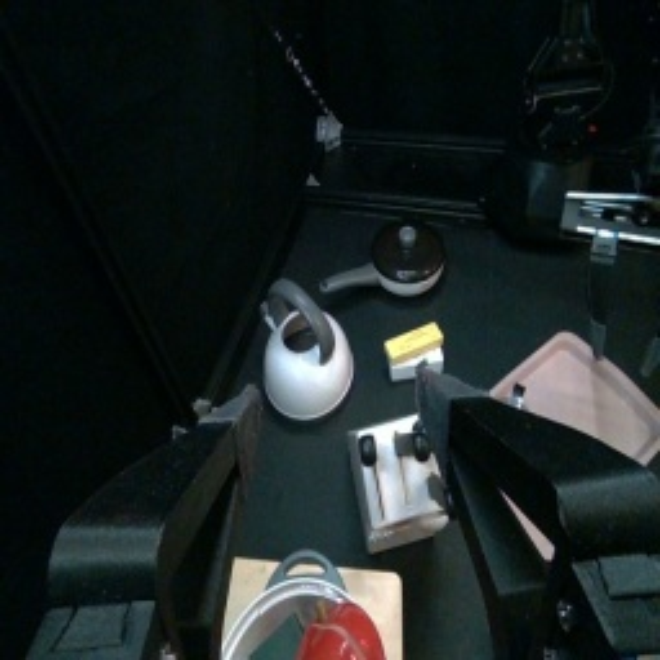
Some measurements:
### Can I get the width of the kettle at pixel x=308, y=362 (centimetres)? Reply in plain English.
A grasp on the kettle at pixel x=308, y=362 requires a jaw opening of about 10.6 cm.

